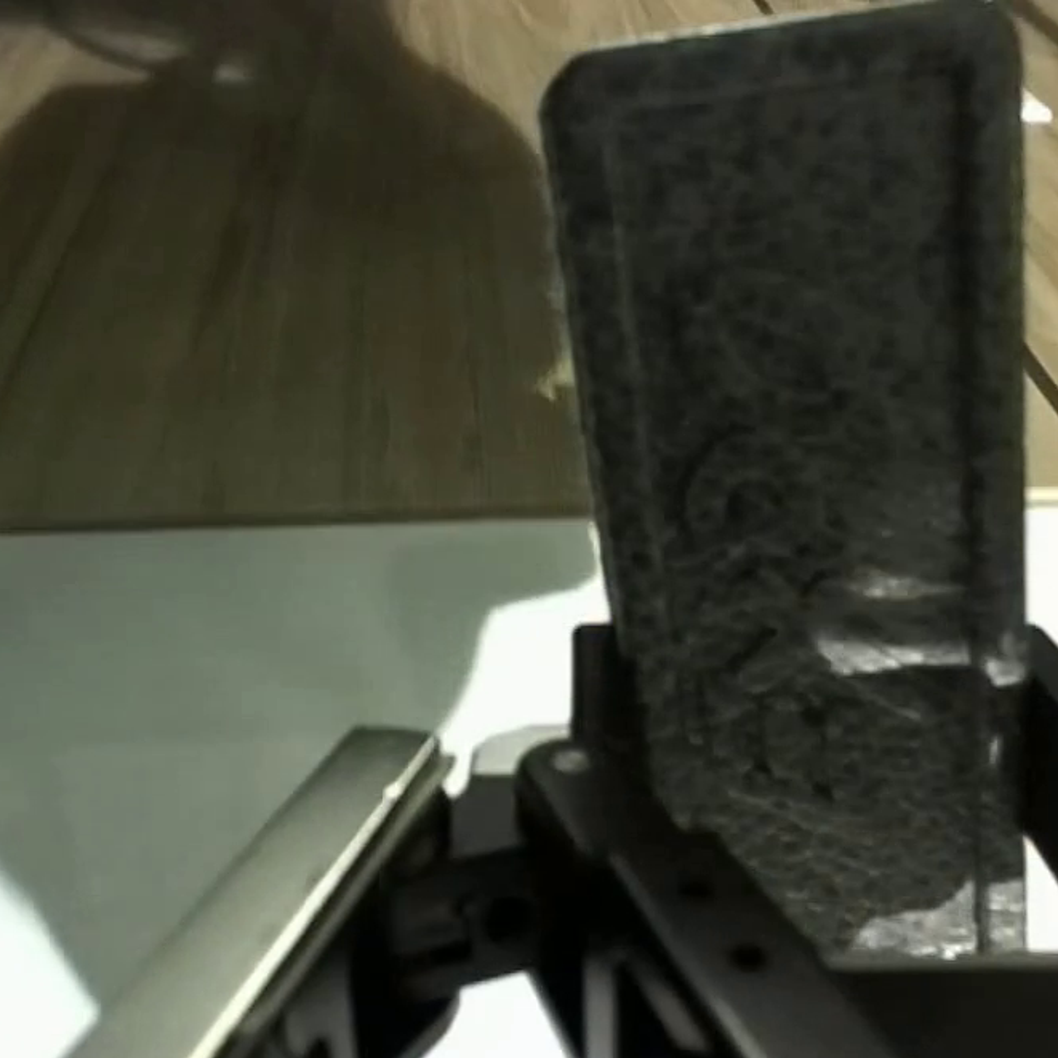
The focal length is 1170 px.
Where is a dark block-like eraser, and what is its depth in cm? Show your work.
Pixel: (780, 154)
Endpoints: (597, 518), (1023, 467)
Apparent size = sqrt((1023 - 597)^2 + (518 - 467)^2) = 429 px
Real size: about 5.3 cm
Distance from the camera = focal length * real size / apparent size = 1170 * 5.3 / 429 = 14.5 cm
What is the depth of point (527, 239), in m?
0.574
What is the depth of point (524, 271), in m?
0.552
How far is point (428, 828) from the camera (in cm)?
11.3
